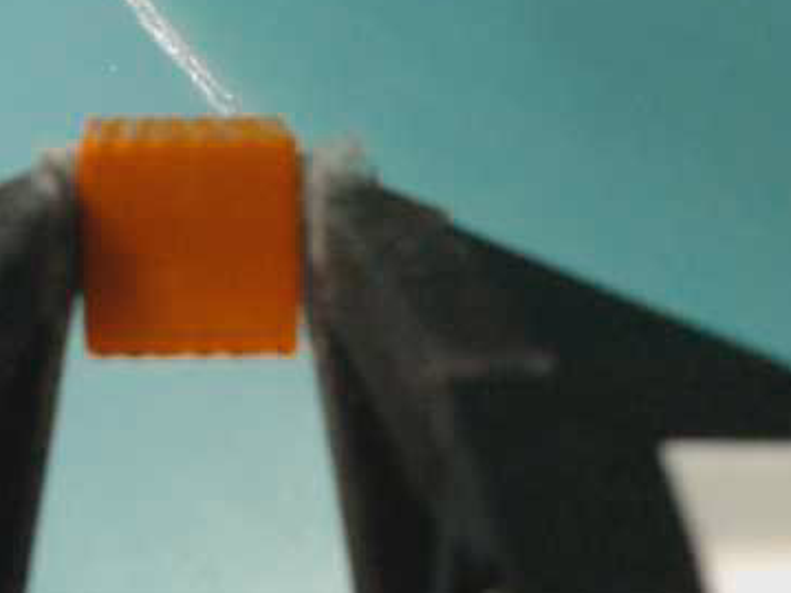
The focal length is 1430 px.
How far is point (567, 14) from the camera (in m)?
0.37
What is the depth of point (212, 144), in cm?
14.9
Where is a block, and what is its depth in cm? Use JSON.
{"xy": [188, 234], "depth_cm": 15.1}
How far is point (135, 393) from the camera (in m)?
0.35
